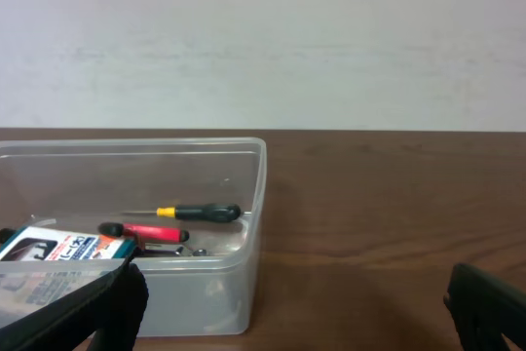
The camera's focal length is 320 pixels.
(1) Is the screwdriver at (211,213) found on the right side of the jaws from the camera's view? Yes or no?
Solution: no
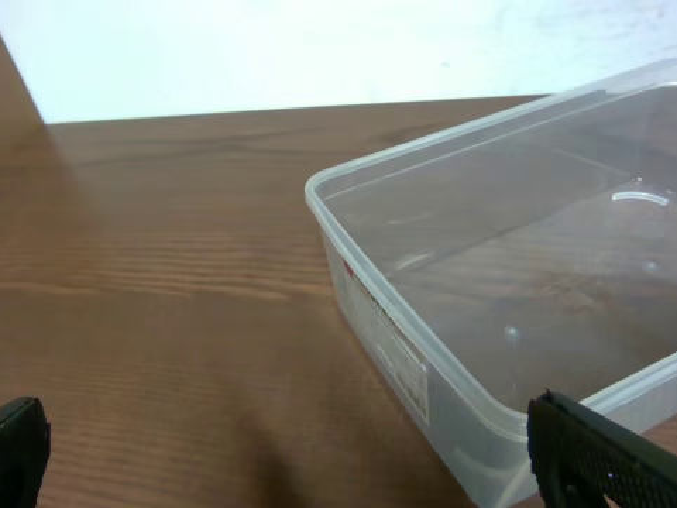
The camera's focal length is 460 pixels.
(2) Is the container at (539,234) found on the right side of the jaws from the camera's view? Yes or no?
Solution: yes
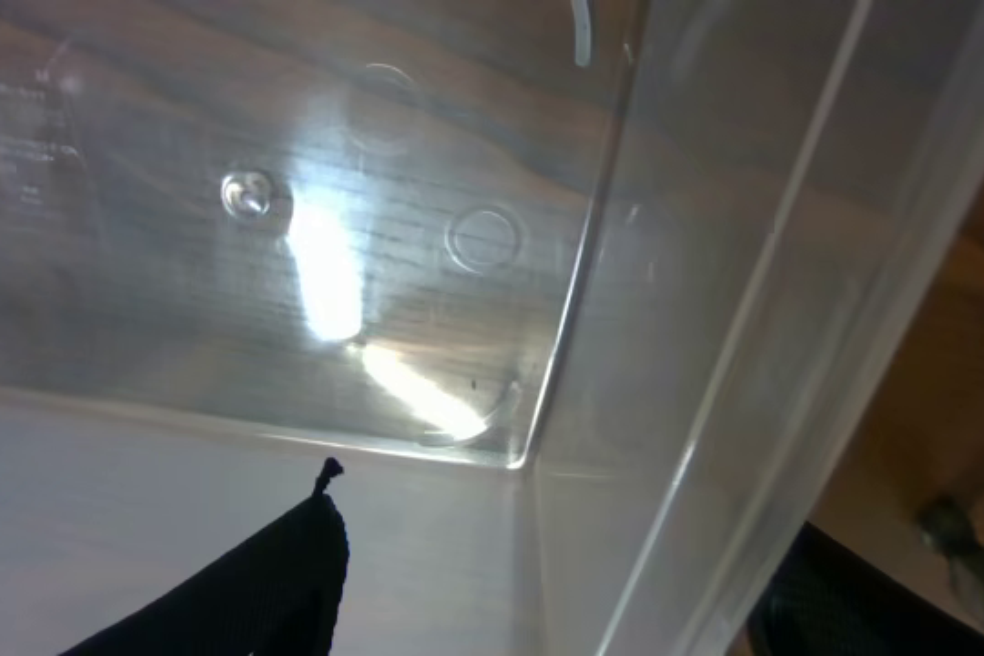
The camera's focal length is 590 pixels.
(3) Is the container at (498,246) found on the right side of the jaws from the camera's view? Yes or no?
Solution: no
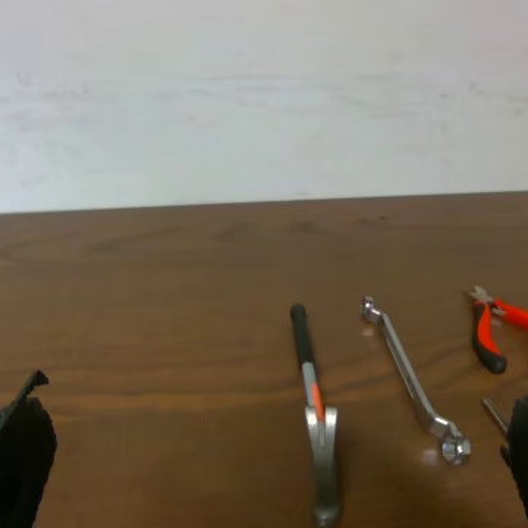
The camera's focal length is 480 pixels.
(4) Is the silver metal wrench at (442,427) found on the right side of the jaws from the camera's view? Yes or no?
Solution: yes
